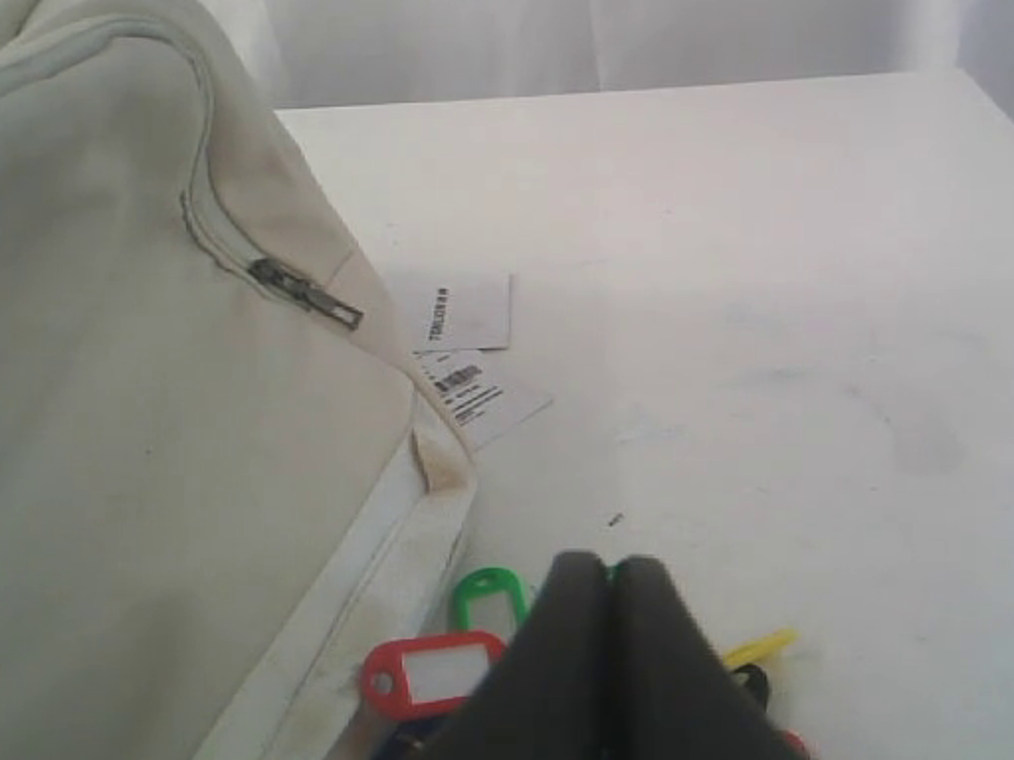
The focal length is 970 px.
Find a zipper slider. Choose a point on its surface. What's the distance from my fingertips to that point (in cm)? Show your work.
Where the fingertips would meet: pixel (605, 628), depth ≈ 12.0 cm
Zipper slider: pixel (266, 272), depth ≈ 35.4 cm
Forward = object depth - fingertip depth = 35.4 - 12.0 = 23.4 cm
Right of the fingertips ≈ -12.3 cm
Down from the fingertips ≈ -6.7 cm
Total distance = sqrt(forward^2 + right^2 + down^2) = sqrt(23.4^2 + (-12.3)^2 + (-6.7)^2) = 27.3 cm
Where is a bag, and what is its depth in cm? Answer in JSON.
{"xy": [226, 481], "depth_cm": 28.7}
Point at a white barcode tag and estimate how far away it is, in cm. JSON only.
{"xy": [486, 400], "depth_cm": 42.1}
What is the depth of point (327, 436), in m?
0.321
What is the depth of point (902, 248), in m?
0.502
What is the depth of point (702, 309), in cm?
47.0
